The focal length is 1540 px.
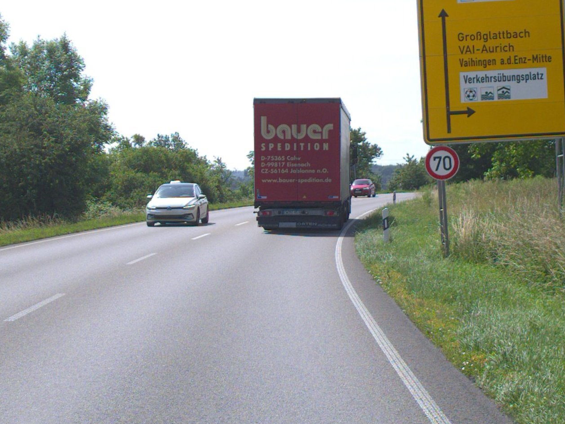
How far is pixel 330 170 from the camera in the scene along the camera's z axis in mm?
44217

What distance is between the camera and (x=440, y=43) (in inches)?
1042

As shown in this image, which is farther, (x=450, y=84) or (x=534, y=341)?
(x=450, y=84)

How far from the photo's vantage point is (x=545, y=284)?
19.4m

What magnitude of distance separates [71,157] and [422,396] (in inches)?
1925

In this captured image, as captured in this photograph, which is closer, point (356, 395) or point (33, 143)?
point (356, 395)

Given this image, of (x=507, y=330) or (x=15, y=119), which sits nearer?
(x=507, y=330)

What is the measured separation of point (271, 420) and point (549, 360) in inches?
114

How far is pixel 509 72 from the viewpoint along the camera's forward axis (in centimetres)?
2642

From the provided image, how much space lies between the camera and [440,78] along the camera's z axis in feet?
86.9

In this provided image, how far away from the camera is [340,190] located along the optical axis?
44221mm

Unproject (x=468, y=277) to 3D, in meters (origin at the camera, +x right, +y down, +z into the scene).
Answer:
(2.47, 0.87, 20.51)

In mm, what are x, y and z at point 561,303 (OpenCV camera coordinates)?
(3157, 1034, 17568)

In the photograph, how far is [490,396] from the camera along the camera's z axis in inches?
436

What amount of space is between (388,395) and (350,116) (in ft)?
108

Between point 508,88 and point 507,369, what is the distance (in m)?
15.0

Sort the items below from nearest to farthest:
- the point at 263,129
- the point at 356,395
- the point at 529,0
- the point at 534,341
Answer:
the point at 356,395 → the point at 534,341 → the point at 529,0 → the point at 263,129

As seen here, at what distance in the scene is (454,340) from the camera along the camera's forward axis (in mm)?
14315

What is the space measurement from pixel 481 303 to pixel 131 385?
678 cm

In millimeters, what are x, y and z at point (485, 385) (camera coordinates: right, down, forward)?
(1523, 1292, 11609)

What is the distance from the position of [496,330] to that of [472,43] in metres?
12.9

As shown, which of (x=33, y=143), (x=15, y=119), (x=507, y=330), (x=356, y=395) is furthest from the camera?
(x=15, y=119)

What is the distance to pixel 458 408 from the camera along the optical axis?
10600mm
